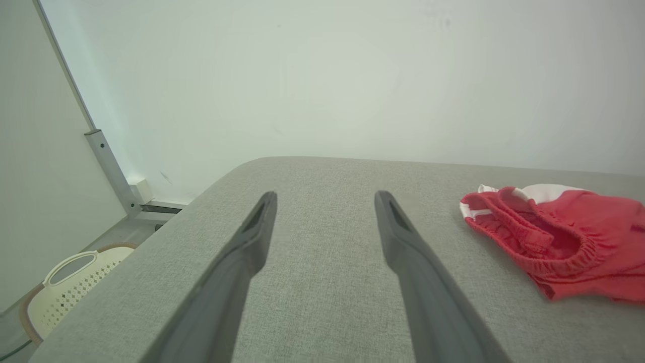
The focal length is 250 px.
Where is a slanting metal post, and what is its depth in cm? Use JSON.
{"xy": [94, 136], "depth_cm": 73.3}
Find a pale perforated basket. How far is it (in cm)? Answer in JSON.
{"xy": [52, 299], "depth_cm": 51.4}
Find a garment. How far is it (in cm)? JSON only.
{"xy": [567, 231], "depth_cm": 20.8}
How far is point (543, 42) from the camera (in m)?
0.47
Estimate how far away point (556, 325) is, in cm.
19.0
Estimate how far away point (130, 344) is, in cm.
20.7
